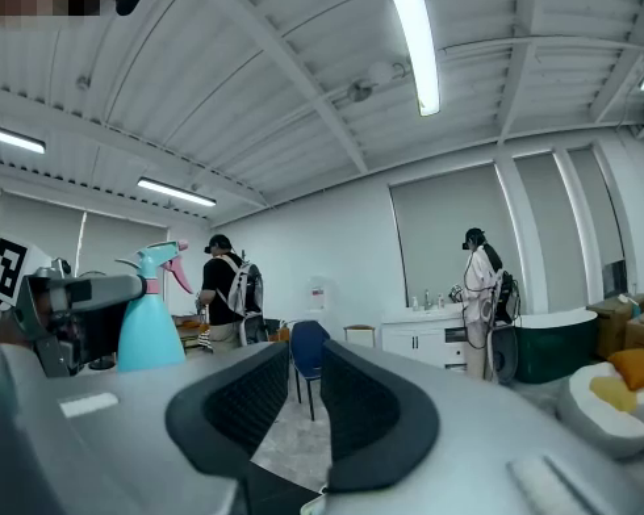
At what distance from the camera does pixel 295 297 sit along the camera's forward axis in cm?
317.8

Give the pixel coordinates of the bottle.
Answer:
[151,322]

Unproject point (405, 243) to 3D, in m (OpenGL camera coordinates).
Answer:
(1.121, 0.177, -2.583)

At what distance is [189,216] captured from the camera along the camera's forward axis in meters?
3.865

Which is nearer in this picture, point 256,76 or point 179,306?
point 256,76

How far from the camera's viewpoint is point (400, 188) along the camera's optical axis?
2675 millimetres

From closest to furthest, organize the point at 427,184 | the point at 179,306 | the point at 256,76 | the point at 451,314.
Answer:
the point at 256,76, the point at 451,314, the point at 427,184, the point at 179,306

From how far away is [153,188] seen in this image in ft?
6.381

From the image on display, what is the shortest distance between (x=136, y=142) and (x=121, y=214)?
80.53 inches

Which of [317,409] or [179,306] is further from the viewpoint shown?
[179,306]

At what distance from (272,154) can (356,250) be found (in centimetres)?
175.1

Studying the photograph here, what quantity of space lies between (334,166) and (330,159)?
0.173m

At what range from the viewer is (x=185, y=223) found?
378.9 centimetres

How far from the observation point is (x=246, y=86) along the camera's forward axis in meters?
1.300

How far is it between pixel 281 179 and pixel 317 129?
1158 mm

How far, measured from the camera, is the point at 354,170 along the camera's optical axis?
2715mm

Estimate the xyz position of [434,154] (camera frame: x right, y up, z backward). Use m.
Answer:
(1.473, 1.301, -2.221)

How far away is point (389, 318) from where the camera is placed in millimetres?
2051
